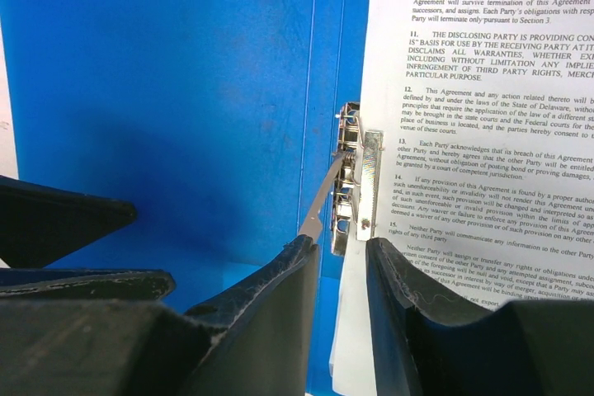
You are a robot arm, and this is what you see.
The separation between the fingertips and the blue folder measures 17.4 centimeters.
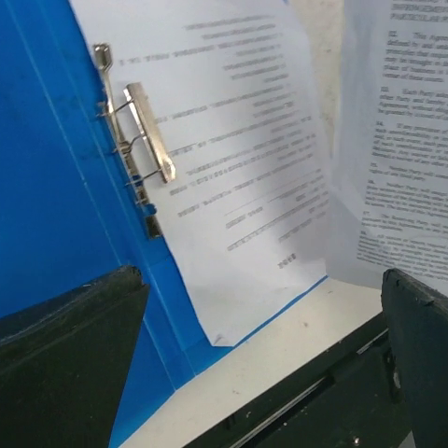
The separation between the fingertips and the blue folder measures 17.2 centimeters.
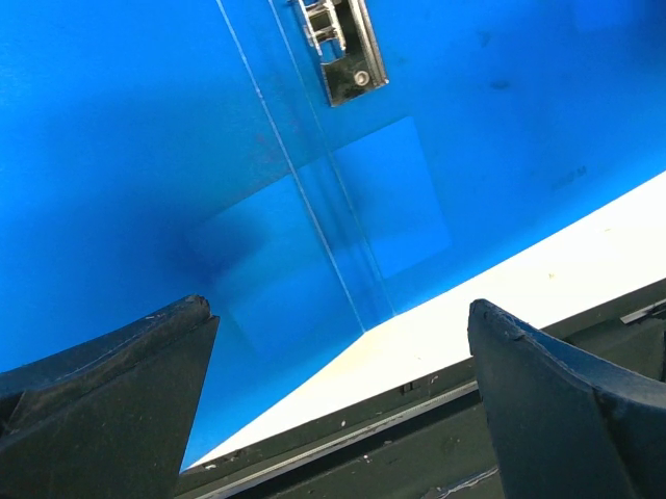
The separation between the fingertips and the metal clip located at <344, 36> measures 10.8 centimeters.
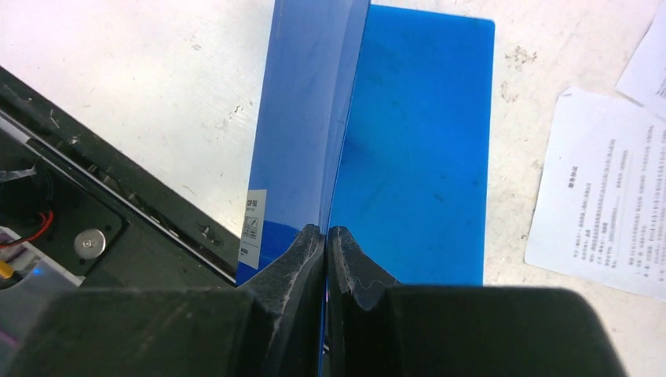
The separation between the fingertips and the glossy blue cover located at <412, 174> measures 23.9 centimeters.
